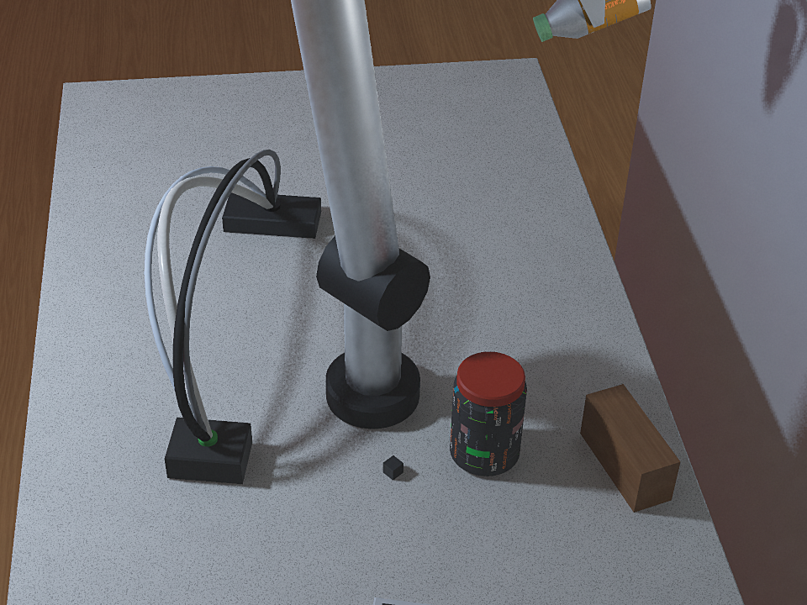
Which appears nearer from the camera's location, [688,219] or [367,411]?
[367,411]

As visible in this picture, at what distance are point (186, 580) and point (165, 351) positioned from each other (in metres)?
0.251

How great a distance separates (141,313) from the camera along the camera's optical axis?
67.27 inches

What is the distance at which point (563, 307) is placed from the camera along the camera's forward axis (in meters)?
1.731

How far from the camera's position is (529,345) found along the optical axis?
167.7 centimetres

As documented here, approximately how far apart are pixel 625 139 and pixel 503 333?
6.014 feet

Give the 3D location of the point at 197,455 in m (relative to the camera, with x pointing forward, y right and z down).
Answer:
(1.484, -0.228, 0.168)

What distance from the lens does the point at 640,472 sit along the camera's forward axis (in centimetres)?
144.1

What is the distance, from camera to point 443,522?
1.466 metres

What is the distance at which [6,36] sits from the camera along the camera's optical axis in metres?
3.733

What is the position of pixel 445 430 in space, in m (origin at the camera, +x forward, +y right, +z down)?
(1.567, 0.049, 0.149)

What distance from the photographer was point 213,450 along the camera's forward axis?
1.489m

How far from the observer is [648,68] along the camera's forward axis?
7.278 feet

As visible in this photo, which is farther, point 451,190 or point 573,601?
point 451,190

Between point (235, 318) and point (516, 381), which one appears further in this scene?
point (235, 318)

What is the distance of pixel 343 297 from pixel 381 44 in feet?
7.819

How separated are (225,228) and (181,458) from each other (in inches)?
17.32
